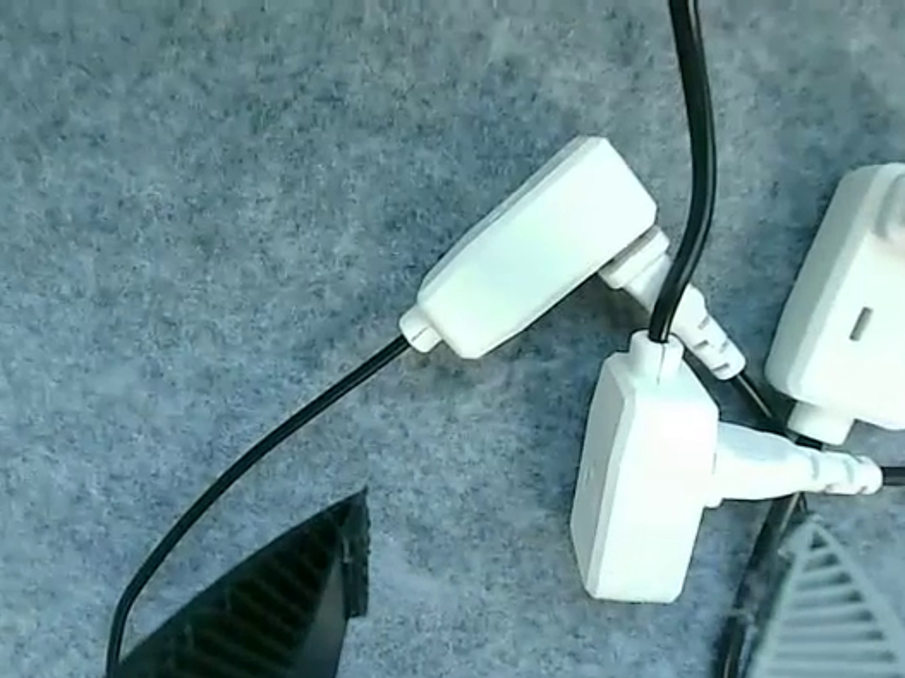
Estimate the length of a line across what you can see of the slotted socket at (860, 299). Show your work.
Physical size ≈ 5.3 cm
Opposite edges: (860, 169), (860, 421)
Size in the image = 421 - 169 = 252 px
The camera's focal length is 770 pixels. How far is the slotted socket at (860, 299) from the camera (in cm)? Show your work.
Distance from the camera = focal length · physical size / size in the image = 770 · 5.3 / 252 = 16.2 cm
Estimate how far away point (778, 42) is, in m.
0.171
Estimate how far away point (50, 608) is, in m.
0.227
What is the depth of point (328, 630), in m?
0.113
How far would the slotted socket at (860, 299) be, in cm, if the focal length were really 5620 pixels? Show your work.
Distance from the camera = focal length · physical size / size in the image = 5620 · 5.3 / 252 = 118.2 cm
